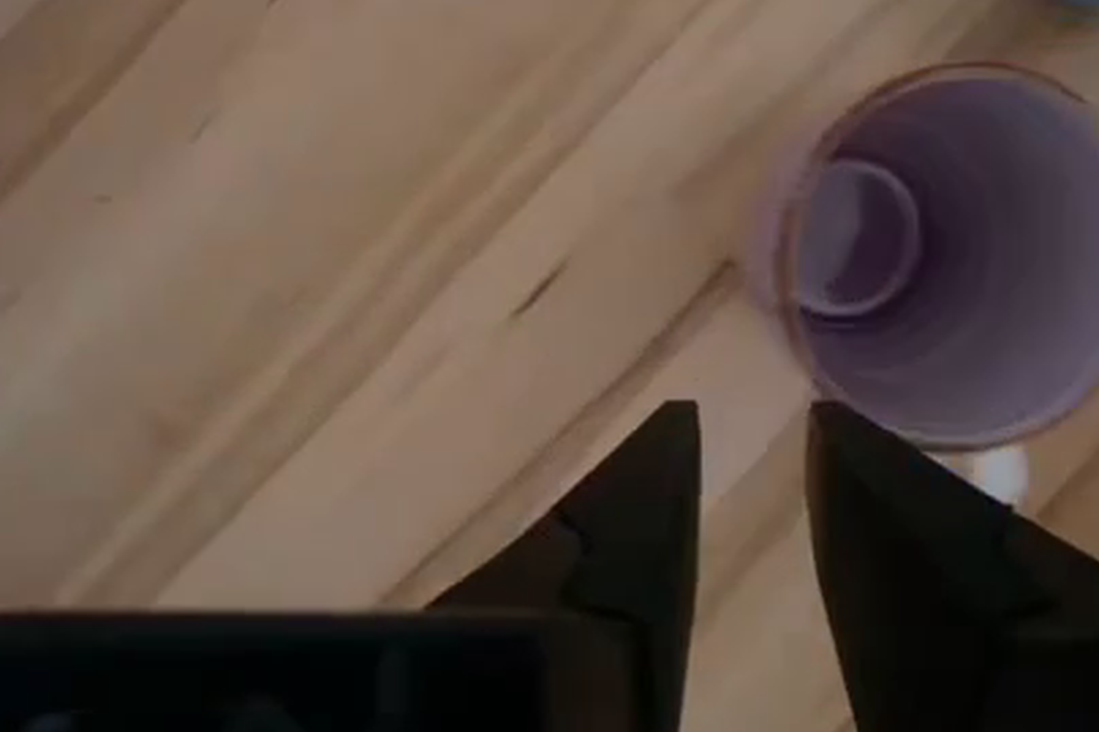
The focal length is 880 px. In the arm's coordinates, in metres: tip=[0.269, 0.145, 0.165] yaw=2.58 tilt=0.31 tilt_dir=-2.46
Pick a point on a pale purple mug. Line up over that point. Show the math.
Pale purple mug: pixel (948, 251)
Spot straight below the gripper: (662, 323)
Offset right in the picture ≈ 0.088 m
Offset up in the picture ≈ 0.023 m
Picture right, in the arm's axes = (cos(yaw), sin(yaw)) = (cos(2.58), sin(2.58)) = (-0.846, 0.533)
Picture up, in the arm's axes = (-sin(yaw), cos(yaw)) = (-0.533, -0.846)
Move = offset right × picture right + offset up × picture up = 0.088 × (-0.846, 0.533) + 0.023 × (-0.533, -0.846) = (-0.087, 0.027) m
Target = tip + move = (0.269, 0.145) + (-0.087, 0.027) = (0.182, 0.172) m
Length of the move = √((-0.087)² + 0.027²) = 0.091 m
Lined up to begin with (within 0.02 m)? 0.091 ≥ 0.02, so no
